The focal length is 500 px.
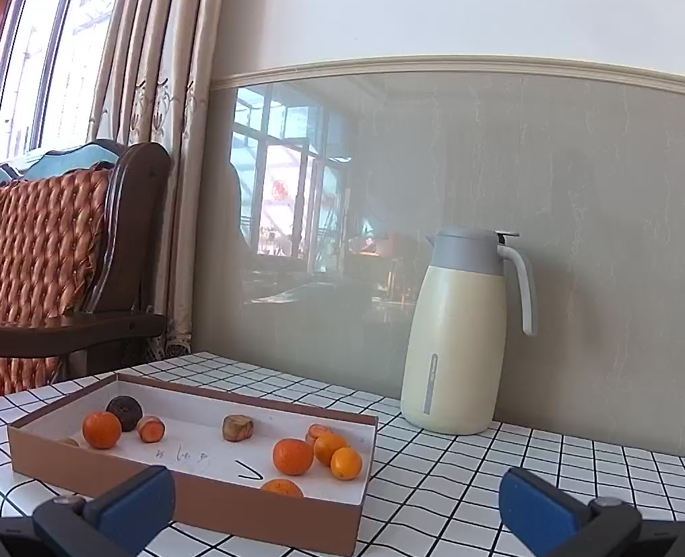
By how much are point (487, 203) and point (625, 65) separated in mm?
328

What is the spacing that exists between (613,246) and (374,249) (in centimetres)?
38.2

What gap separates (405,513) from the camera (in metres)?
0.413

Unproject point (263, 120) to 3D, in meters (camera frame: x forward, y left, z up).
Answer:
(0.933, 0.151, 0.309)

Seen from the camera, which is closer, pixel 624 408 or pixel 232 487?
pixel 232 487

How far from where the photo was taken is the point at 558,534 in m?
0.093

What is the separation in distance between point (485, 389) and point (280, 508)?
378mm

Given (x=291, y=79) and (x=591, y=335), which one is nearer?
(x=591, y=335)

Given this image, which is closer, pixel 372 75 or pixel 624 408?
pixel 624 408

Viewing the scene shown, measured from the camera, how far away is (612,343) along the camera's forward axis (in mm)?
657

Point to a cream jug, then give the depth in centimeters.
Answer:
(455,331), 62.6 centimeters

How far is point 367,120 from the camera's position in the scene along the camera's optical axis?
0.839 meters

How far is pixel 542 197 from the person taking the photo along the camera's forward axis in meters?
0.709

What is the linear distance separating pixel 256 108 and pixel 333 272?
36.9 cm

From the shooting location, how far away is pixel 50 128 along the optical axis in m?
1.484

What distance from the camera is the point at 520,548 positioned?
35.9 cm

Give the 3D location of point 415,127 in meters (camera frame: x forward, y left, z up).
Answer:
(0.800, -0.118, 0.251)

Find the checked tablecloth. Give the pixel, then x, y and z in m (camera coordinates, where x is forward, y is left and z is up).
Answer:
[586,465], at (0.543, -0.309, -0.224)

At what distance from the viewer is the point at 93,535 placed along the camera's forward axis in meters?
0.068
